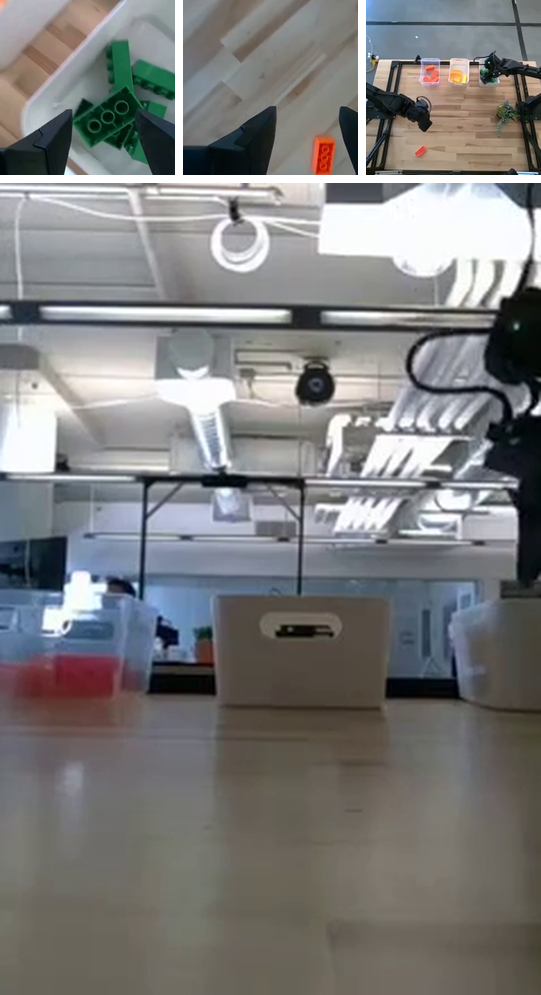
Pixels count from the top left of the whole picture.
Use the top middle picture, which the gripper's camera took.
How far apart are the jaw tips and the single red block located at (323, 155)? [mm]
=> 212 millimeters
